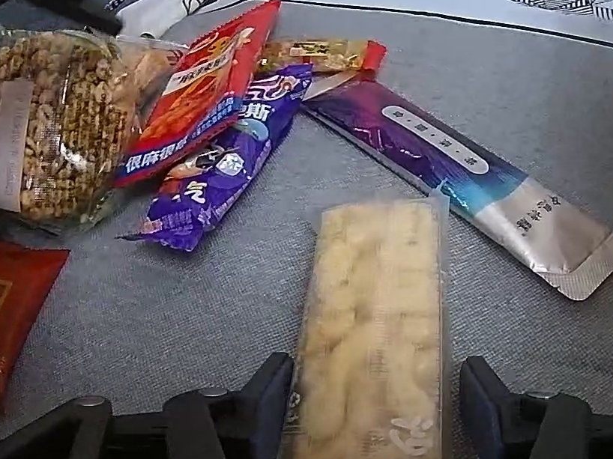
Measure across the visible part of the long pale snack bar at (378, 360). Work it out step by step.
Actual size ≈ 3.6 cm
Endpoints: (297, 360), (447, 360)
Apparent size = 447 - 297 = 150 px
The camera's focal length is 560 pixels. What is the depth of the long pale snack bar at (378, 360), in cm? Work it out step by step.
Depth = focal length * actual size / apparent size = 560 * 3.6 / 150 = 13.4 cm
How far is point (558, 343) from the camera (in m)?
0.171
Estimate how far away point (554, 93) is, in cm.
25.9
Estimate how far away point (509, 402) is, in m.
0.099
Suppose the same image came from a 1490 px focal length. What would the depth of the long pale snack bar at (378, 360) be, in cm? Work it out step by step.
Depth = focal length * actual size / apparent size = 1490 * 3.6 / 150 = 35.8 cm
